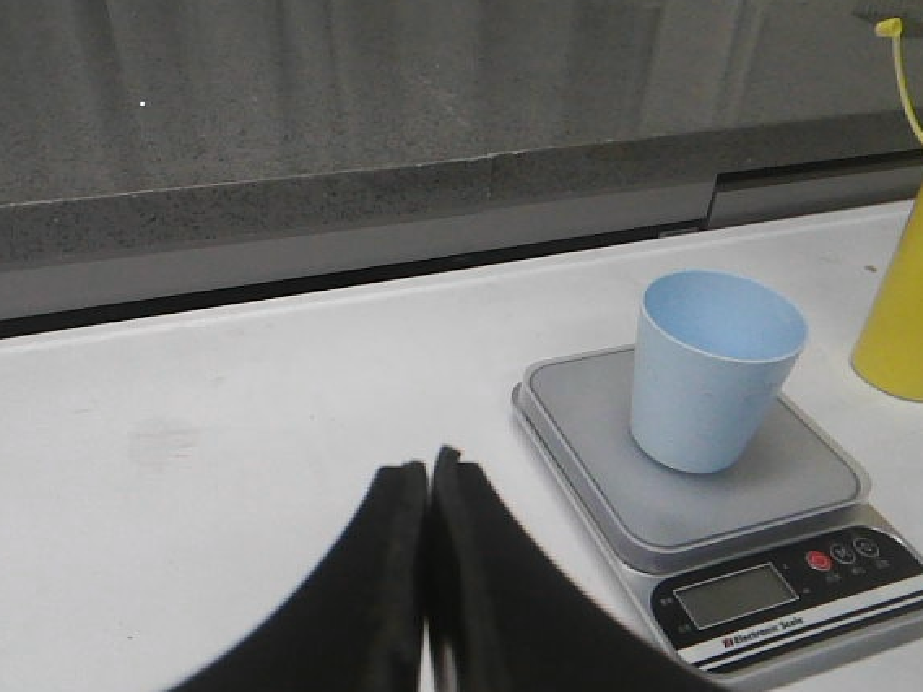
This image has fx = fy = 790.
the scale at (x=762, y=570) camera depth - 38.1 cm
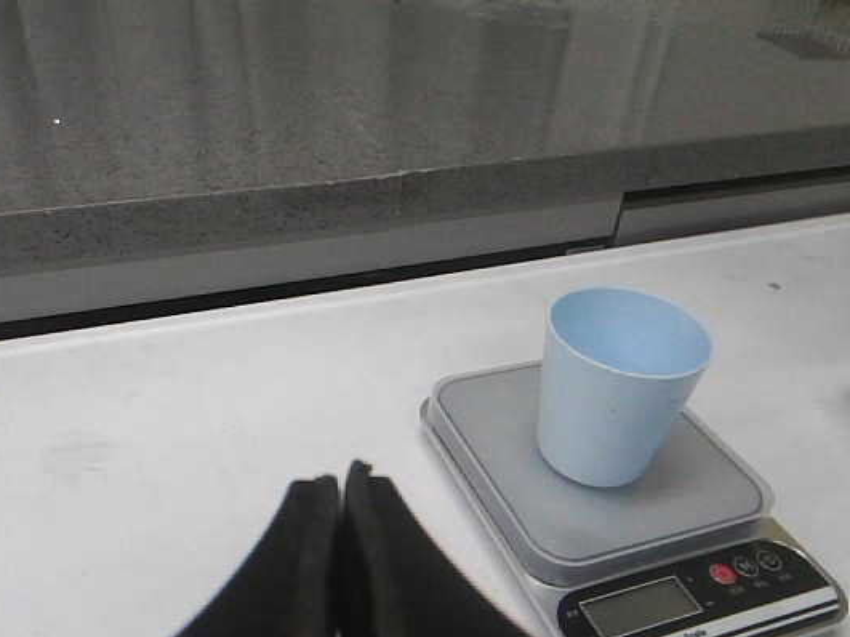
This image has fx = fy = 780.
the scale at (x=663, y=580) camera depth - 38.2 cm
